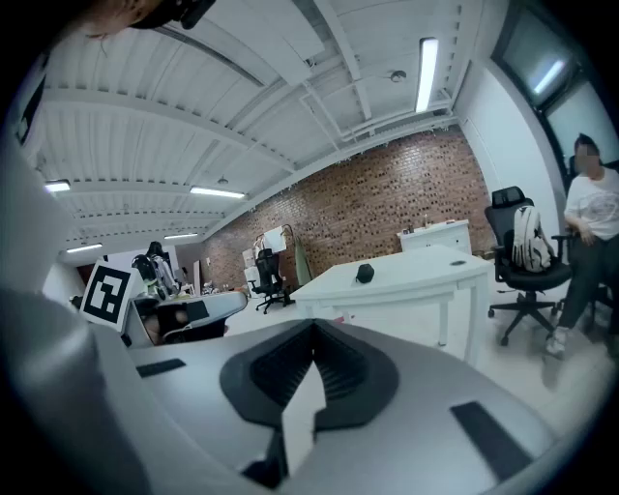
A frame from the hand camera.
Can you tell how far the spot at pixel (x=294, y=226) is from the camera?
3.20m or so.
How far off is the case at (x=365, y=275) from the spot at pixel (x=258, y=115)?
They're about 2.35m apart.
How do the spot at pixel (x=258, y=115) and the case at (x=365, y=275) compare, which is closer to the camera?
The case at (x=365, y=275) is nearer the lens.
